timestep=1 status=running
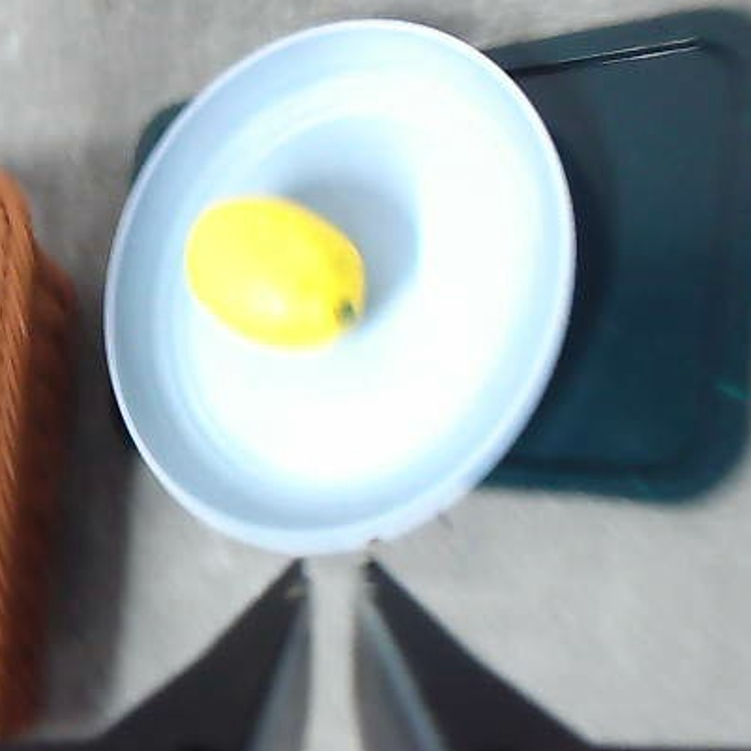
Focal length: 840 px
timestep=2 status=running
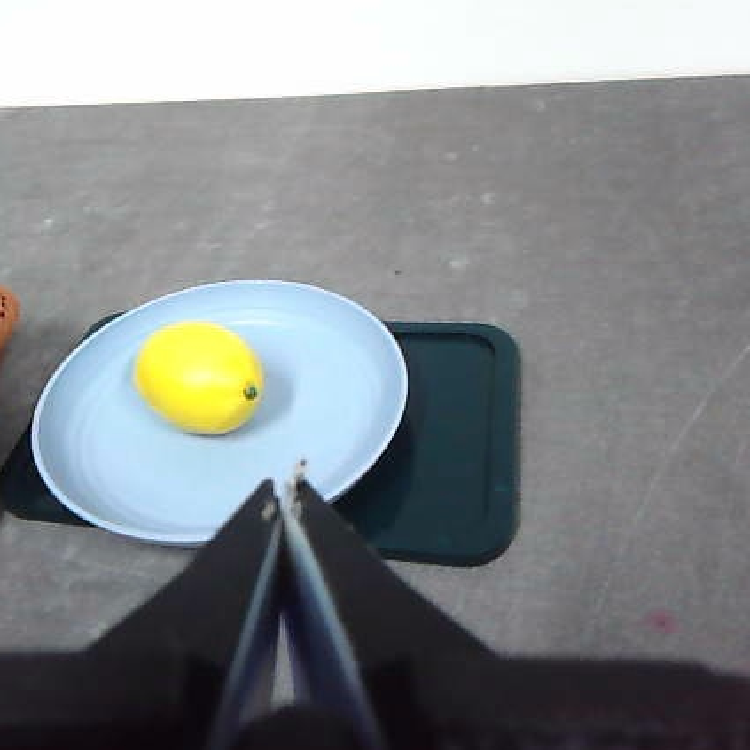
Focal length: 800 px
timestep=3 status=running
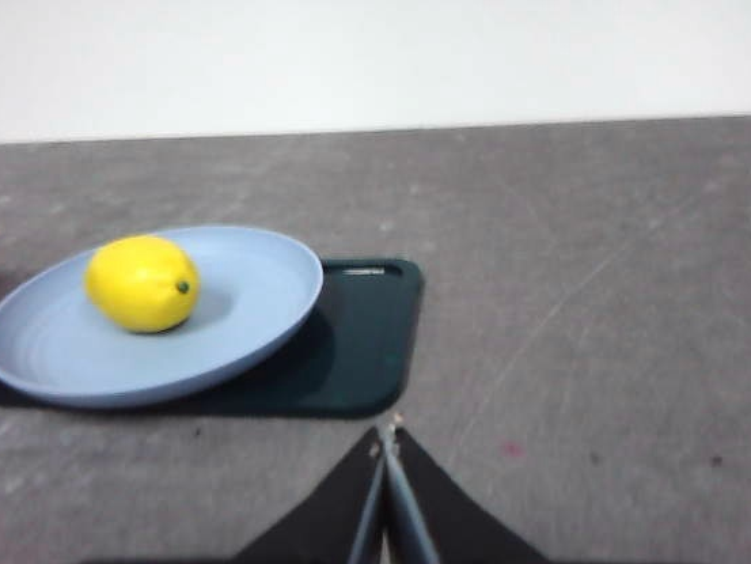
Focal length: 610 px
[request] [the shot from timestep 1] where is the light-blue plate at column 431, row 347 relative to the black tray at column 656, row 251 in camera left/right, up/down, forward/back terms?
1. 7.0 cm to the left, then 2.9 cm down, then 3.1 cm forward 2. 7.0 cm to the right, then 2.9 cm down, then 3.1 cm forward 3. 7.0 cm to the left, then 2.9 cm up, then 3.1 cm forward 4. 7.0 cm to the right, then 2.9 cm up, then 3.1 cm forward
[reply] 1. 7.0 cm to the left, then 2.9 cm down, then 3.1 cm forward
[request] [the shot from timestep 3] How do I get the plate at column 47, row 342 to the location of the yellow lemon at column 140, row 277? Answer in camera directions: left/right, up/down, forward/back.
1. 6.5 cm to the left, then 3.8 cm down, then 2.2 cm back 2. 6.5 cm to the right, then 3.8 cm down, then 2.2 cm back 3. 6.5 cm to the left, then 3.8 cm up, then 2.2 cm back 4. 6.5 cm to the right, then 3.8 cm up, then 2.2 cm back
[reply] 4. 6.5 cm to the right, then 3.8 cm up, then 2.2 cm back
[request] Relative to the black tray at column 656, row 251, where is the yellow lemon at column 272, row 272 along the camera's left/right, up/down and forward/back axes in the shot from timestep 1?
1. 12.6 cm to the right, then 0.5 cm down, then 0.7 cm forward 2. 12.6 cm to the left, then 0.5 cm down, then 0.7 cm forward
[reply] 2. 12.6 cm to the left, then 0.5 cm down, then 0.7 cm forward
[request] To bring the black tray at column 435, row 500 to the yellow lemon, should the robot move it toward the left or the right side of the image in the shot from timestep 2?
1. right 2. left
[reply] 2. left
